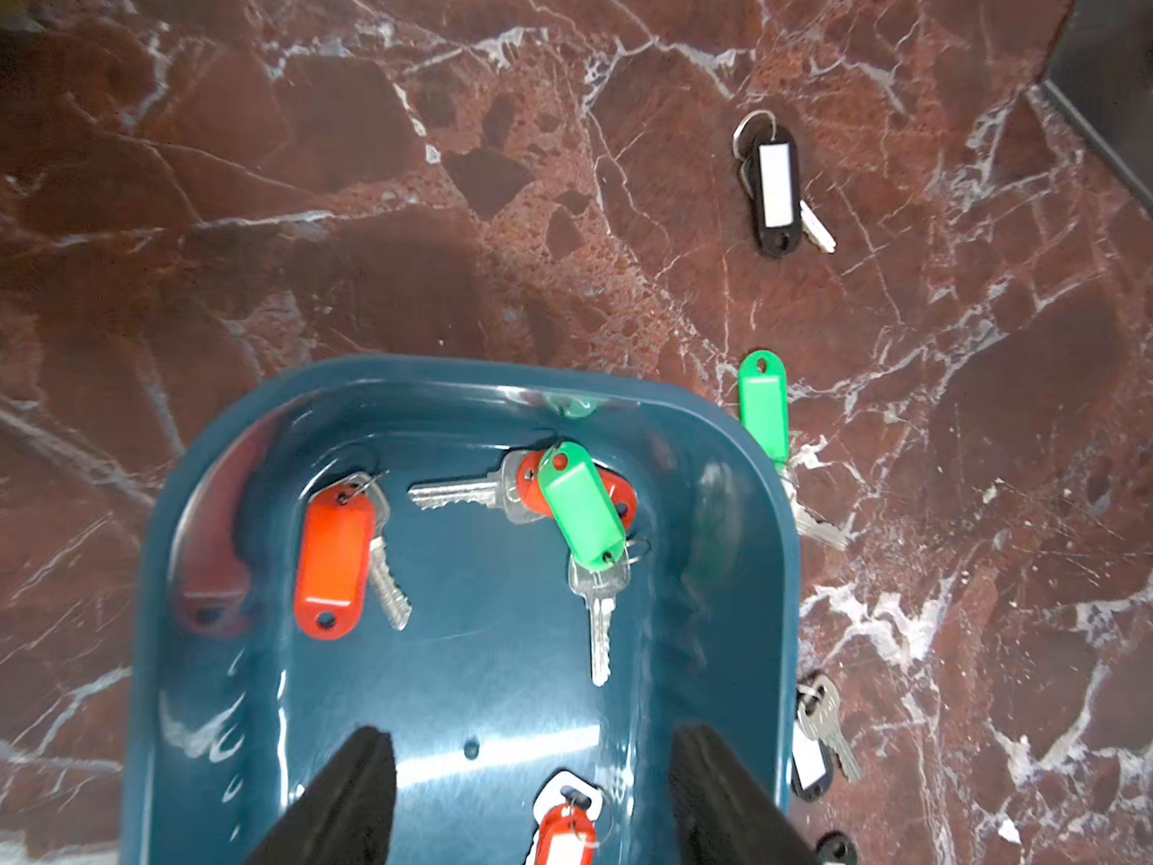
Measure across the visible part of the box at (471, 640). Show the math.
Actual span ≈ 16.4 cm
Edges: (136, 640), (796, 640)
Apparent span = 796 − 136 = 660 px
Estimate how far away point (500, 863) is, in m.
0.193
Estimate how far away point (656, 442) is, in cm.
16.7
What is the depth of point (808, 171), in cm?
22.2
